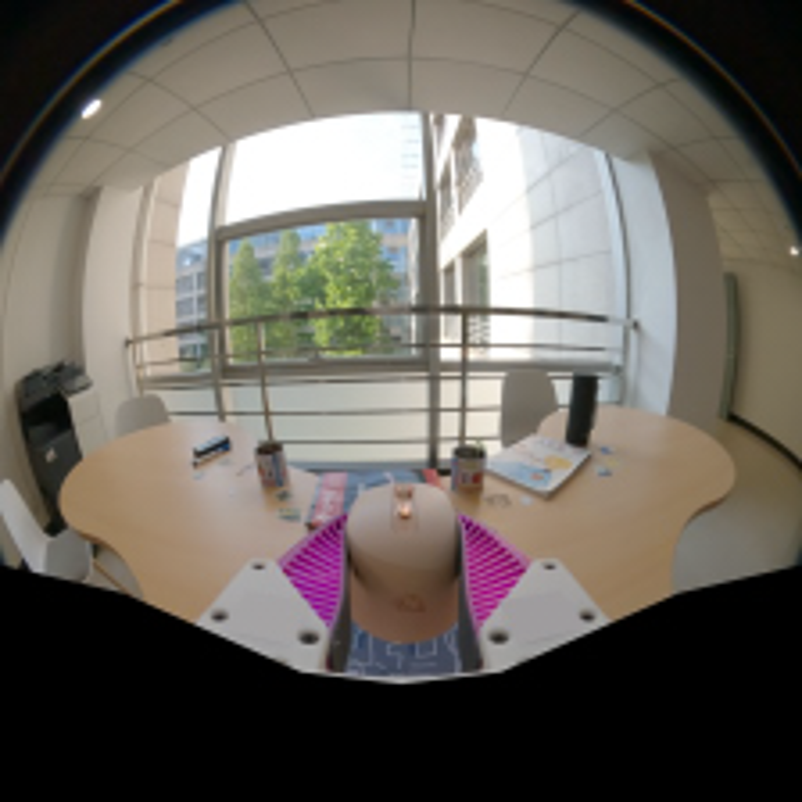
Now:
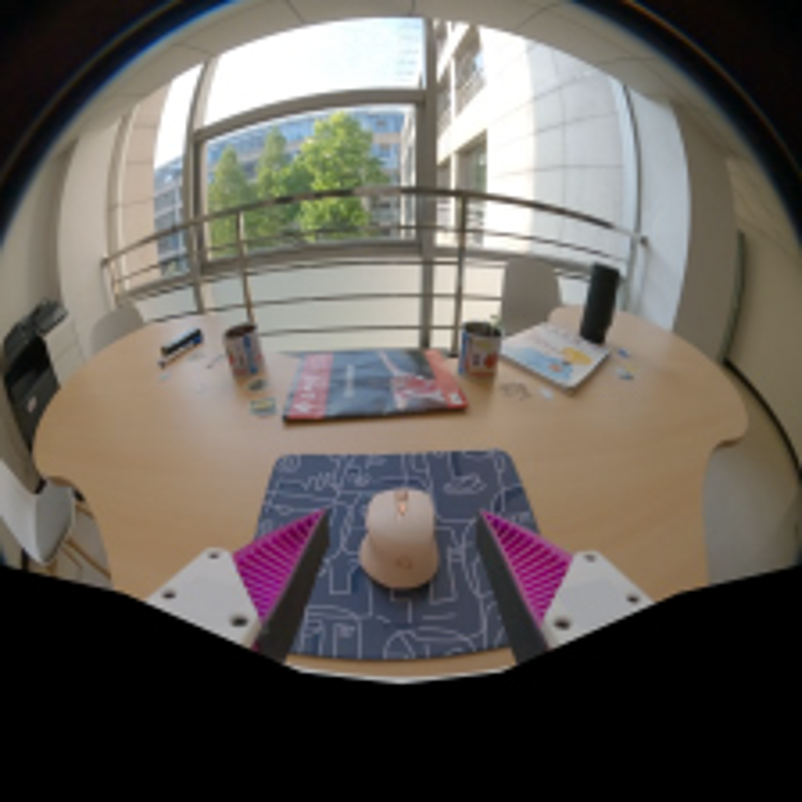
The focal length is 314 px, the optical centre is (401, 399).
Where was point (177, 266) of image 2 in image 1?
[199, 364]
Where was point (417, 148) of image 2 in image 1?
[420, 261]
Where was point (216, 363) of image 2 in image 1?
[245, 472]
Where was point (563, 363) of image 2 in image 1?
[544, 471]
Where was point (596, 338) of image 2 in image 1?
[580, 441]
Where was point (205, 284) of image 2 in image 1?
[226, 388]
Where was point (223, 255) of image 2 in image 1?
[243, 362]
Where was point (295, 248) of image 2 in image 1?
[310, 363]
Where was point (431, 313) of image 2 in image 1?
[438, 426]
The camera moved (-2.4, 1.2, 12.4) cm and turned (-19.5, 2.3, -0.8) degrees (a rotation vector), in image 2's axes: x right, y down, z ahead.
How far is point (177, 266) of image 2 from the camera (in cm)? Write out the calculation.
Match in image 1: (199, 364)
Lens distortion: too large to triangulate
Estimated depth: about 165.2 cm
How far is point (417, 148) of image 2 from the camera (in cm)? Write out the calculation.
Match in image 1: (420, 261)
Lens distortion: too large to triangulate
Estimated depth: about 136.9 cm
